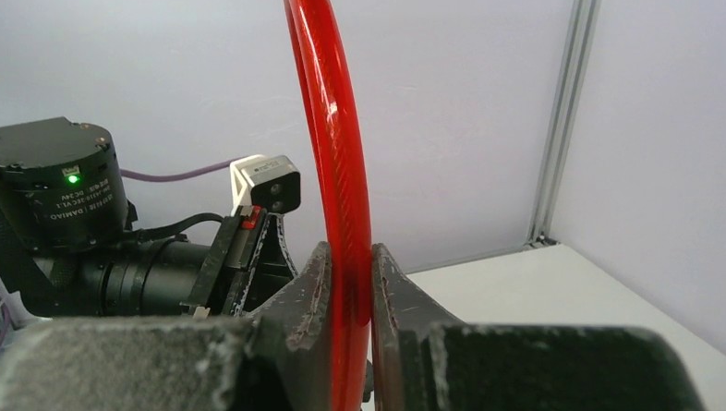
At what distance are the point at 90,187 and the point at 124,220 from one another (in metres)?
0.037

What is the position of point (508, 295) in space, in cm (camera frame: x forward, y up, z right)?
(69.4, -15.6, 25.2)

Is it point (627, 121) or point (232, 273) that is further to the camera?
point (627, 121)

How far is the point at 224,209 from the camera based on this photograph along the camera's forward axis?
26.28 inches

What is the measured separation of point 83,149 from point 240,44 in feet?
1.404

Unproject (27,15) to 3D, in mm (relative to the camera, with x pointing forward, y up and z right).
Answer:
(479, 236, -416)

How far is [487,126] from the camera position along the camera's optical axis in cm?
75.6

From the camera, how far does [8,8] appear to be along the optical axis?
18.57 inches

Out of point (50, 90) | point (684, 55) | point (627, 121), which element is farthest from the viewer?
point (627, 121)

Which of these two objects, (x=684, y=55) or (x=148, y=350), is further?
(x=684, y=55)

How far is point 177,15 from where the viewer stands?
529mm

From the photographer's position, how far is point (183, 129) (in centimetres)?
59.4

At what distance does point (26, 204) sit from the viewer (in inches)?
7.27

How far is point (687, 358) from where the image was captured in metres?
0.577

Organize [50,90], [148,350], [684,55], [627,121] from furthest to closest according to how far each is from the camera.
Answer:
[627,121]
[684,55]
[50,90]
[148,350]

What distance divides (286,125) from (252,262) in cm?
44.3

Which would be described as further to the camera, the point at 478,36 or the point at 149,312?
the point at 478,36

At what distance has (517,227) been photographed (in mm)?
894

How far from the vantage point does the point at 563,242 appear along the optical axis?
2.771 ft

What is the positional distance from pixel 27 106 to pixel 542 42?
32.16 inches

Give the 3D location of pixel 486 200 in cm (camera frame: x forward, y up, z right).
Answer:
(83.2, 1.0, 25.6)

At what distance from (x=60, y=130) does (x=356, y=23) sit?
48.9cm

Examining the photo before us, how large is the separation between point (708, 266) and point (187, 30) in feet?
2.678
